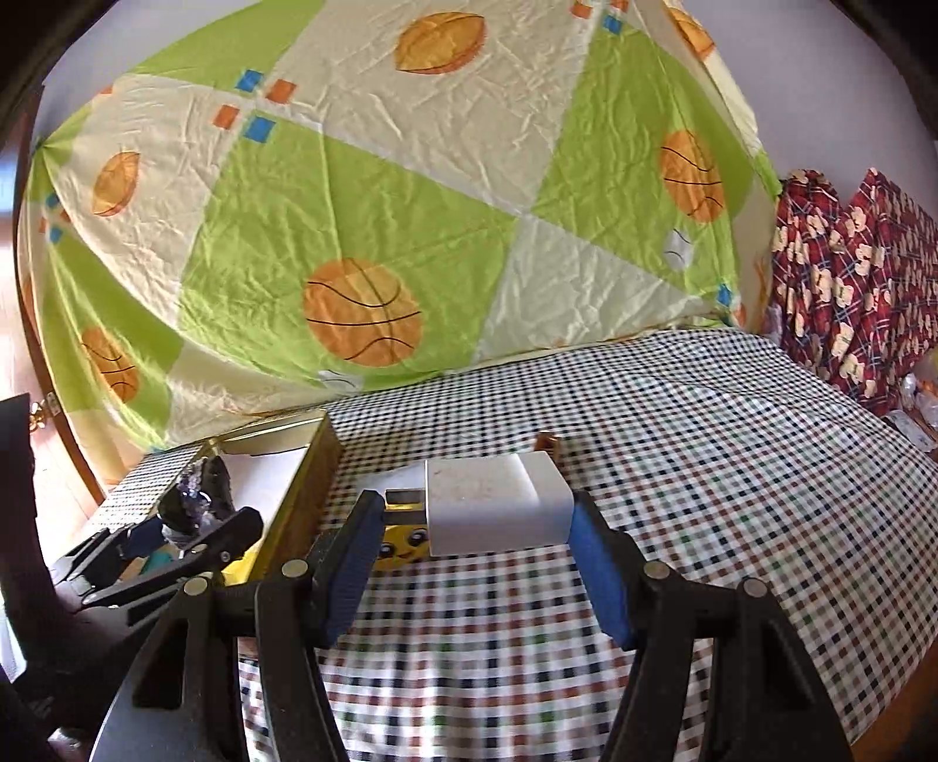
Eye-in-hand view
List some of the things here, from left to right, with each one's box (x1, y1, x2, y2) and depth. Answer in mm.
cardboard box: [90, 409, 342, 584]; 387 mm
small brown object: [304, 258, 423, 367]; 453 mm
yellow toy: [374, 490, 430, 571]; 235 mm
small brown object: [533, 431, 560, 465]; 320 mm
small brown object: [660, 130, 726, 223]; 406 mm

